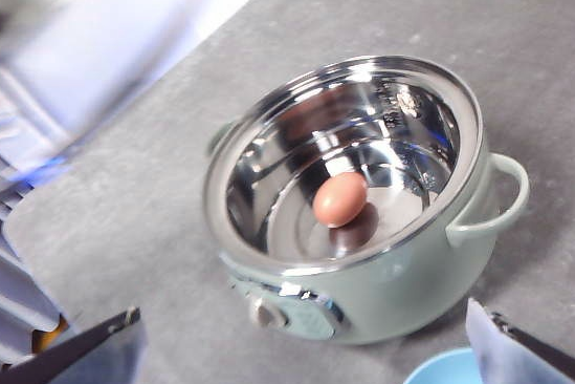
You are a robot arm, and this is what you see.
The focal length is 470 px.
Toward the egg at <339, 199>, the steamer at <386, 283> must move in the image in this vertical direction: up.
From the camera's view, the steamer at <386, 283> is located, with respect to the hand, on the right.
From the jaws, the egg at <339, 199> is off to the right as seen in the photo.
